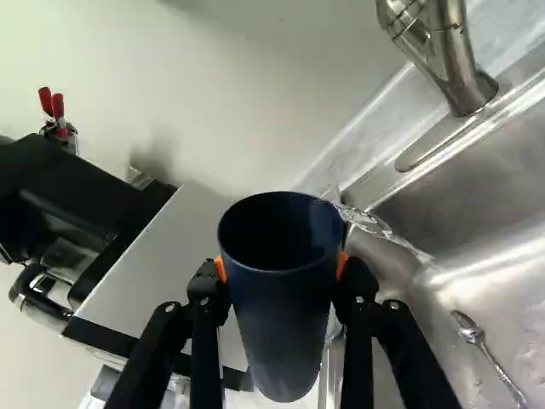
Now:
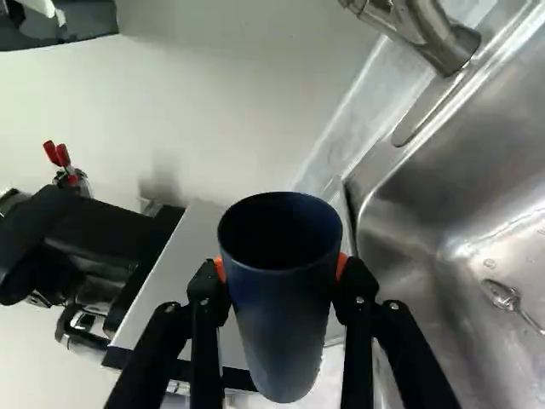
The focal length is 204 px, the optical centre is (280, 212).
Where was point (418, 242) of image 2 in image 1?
[399, 265]
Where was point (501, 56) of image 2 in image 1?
[511, 110]
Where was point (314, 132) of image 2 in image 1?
[322, 140]
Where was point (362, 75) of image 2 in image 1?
[380, 96]
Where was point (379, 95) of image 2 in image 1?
[391, 119]
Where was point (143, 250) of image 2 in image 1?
[125, 222]
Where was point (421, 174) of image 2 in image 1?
[416, 201]
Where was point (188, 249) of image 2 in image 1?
[173, 230]
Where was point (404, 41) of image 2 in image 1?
[429, 73]
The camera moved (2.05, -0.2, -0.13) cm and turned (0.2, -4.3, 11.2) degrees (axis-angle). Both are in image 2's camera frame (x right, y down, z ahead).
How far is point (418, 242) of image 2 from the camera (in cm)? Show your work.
Same point in image 1: (399, 265)
Lens distortion: small
With the camera's turn undone = (399, 265) rotated by (-0.2, 4.3, -11.2) degrees = (429, 242)
Parallax in x = 429 - 418 = 11 px
Pixels from centre = 429 - 280 = 149 px
Depth = (focal length * move right - pixels from centre * move ahead) / parallax = (204 * 2.05 - 149 * (-0.13)) / 11 = (418.2 - (-19.37)) / 11 = 437.57 / 11 = 39.8 cm
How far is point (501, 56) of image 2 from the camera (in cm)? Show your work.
Same point in image 1: (511, 110)
Lens distortion: too large to triangulate
Estimated depth ≈ 21.7 cm
